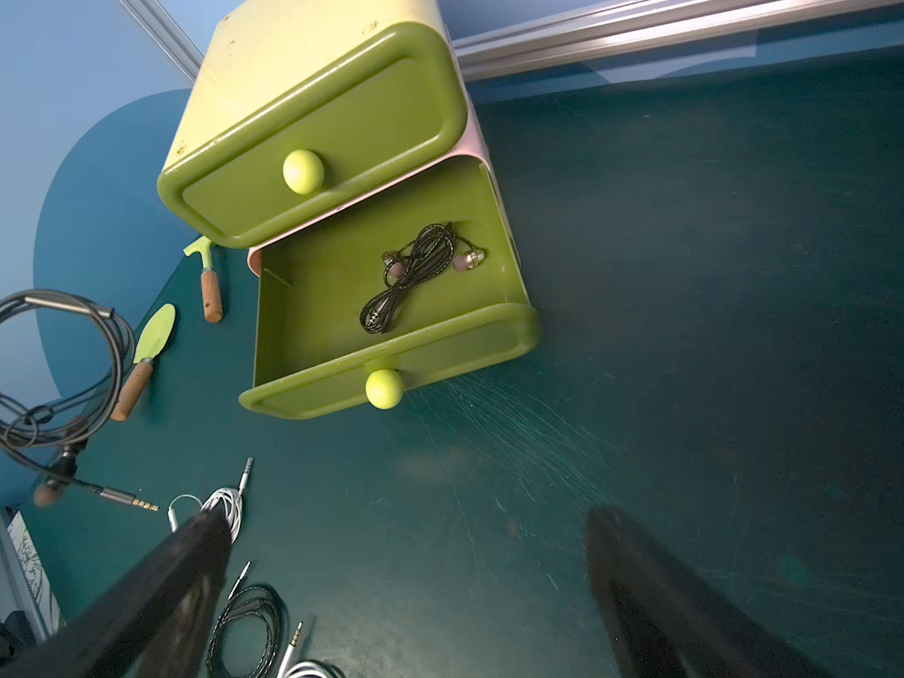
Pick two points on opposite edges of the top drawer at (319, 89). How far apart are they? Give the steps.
Real span ≈ 17.8 cm
Edge pixels: (165, 164), (443, 30)
Span in pixels = sqrt((443 - 165)^2 + (164 - 30)^2) = 309 px
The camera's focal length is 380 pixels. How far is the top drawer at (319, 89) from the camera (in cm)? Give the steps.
Depth = focal length * real span / span in pixels = 380 * 17.8 / 309 = 21.9 cm
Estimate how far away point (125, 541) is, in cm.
43.2
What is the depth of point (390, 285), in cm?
29.3
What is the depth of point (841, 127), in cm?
28.6
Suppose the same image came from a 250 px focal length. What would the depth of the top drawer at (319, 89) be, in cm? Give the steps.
Depth = focal length * real span / span in pixels = 250 * 17.8 / 309 = 14.4 cm
